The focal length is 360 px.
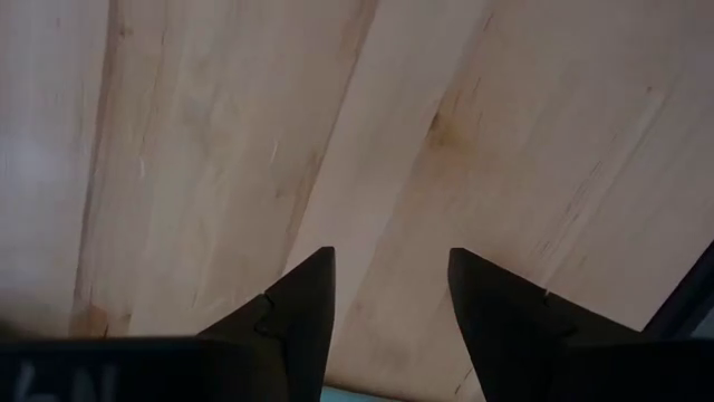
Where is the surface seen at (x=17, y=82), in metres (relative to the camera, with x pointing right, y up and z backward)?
(-0.207, 0.073, -0.216)

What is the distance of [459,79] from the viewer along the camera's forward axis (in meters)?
0.181

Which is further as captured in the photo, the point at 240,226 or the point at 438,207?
the point at 240,226

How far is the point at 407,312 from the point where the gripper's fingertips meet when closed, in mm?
124

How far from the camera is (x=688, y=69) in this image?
0.166 meters

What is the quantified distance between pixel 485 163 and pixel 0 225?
32.3 centimetres

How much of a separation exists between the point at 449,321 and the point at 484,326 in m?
0.147

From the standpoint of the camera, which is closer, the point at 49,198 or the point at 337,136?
the point at 337,136

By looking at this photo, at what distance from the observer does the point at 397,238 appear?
0.210 meters

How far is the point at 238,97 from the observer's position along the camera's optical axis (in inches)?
7.87

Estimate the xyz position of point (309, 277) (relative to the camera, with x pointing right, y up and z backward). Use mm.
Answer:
(-12, -17, -83)

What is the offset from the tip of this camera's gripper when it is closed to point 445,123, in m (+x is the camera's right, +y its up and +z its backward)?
(0.035, 0.061, -0.079)

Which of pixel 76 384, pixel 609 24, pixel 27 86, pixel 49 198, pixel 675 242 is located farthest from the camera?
pixel 49 198

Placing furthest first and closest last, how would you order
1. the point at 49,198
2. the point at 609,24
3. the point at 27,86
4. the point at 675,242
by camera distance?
the point at 49,198 > the point at 27,86 > the point at 675,242 > the point at 609,24

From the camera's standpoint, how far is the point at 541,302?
70 mm

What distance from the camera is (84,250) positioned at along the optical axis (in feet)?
0.802

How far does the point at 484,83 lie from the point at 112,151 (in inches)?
8.68

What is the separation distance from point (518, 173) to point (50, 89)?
0.275m

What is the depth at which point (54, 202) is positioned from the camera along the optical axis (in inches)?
9.32

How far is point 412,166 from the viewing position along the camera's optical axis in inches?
7.76

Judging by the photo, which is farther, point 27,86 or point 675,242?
point 27,86

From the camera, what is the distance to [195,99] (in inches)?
8.02

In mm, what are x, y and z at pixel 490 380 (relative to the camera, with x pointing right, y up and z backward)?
(29, -40, -81)

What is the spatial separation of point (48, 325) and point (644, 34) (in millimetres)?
415

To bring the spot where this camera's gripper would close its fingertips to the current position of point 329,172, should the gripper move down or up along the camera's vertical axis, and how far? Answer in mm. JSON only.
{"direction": "up", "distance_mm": 37}

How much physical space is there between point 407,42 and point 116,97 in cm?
17.1

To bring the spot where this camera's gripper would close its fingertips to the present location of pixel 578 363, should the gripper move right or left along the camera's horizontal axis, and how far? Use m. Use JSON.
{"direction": "right", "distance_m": 0.022}
